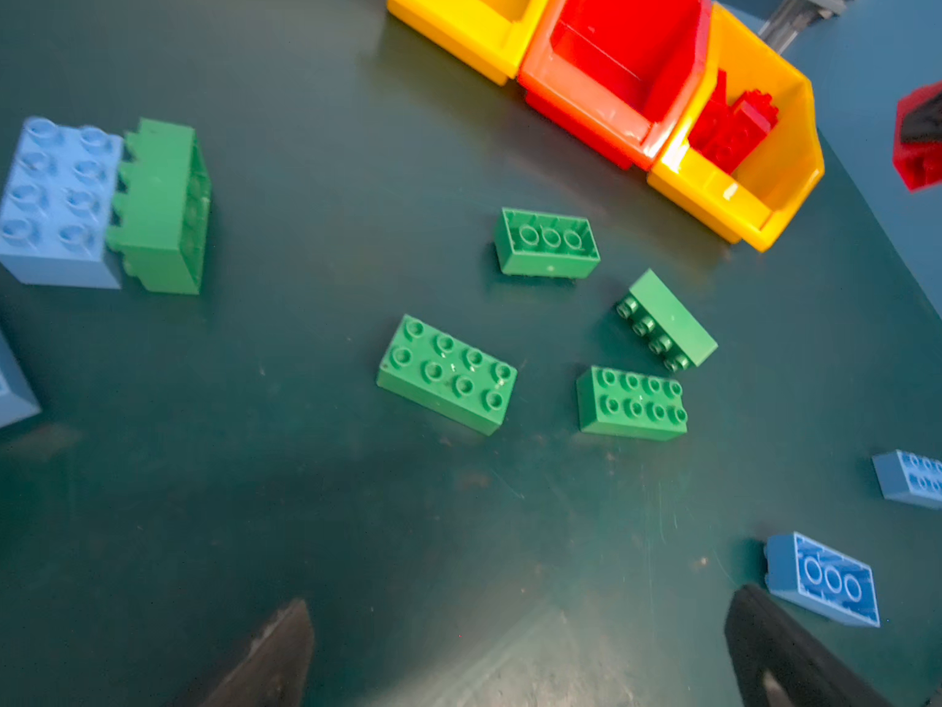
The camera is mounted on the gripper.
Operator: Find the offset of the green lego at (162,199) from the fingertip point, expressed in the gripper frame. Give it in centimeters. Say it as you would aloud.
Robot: Fourteen centimetres to the left; seven centimetres up; twelve centimetres forward
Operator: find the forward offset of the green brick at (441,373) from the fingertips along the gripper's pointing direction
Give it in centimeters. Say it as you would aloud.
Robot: Twelve centimetres
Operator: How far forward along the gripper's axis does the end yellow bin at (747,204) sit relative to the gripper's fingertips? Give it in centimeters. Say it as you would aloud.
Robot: Twenty-nine centimetres
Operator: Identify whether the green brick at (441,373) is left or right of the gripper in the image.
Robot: Left
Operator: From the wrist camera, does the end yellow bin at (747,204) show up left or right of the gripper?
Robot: Right
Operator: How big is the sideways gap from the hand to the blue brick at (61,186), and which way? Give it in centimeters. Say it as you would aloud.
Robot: Eighteen centimetres to the left
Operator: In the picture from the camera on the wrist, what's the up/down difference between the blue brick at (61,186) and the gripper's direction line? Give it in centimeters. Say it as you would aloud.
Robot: Eight centimetres up
